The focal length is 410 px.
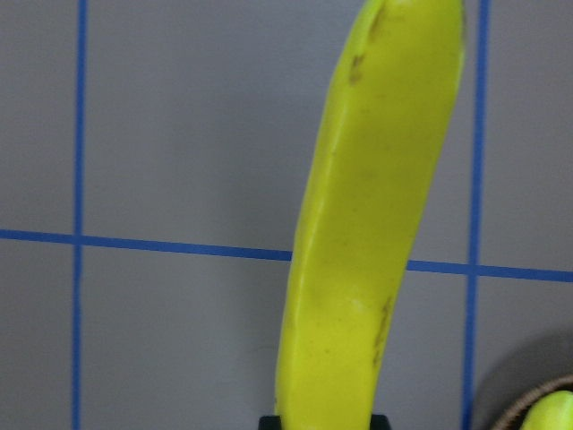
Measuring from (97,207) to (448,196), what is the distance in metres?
0.36

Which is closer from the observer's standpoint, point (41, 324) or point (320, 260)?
point (320, 260)

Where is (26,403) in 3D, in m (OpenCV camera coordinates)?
(-0.289, 0.211, 0.457)

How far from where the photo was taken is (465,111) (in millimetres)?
392

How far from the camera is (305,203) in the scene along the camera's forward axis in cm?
12.3

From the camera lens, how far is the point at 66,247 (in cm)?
44.4

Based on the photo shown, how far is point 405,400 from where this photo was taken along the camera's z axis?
0.41 metres

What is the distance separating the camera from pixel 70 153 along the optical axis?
1.441ft

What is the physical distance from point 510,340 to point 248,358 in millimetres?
257

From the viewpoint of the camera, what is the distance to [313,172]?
0.12 m

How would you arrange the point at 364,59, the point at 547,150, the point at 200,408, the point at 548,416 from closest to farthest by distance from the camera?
1. the point at 364,59
2. the point at 548,416
3. the point at 547,150
4. the point at 200,408

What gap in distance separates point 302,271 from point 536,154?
14.14 inches

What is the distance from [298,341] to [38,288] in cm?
43.0

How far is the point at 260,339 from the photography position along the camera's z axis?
0.42m

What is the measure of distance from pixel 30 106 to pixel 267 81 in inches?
10.14

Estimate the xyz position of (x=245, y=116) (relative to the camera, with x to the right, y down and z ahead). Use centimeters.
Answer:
(-4.1, -9.8, 41.6)

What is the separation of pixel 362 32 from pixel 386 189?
40 millimetres

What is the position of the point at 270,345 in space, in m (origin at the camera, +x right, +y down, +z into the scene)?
(-0.016, 0.135, 0.422)

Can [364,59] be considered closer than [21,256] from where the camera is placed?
Yes

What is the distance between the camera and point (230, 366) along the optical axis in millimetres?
428

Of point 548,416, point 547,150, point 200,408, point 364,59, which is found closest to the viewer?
point 364,59

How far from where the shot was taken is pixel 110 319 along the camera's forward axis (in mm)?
441

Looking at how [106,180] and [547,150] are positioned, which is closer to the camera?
[547,150]
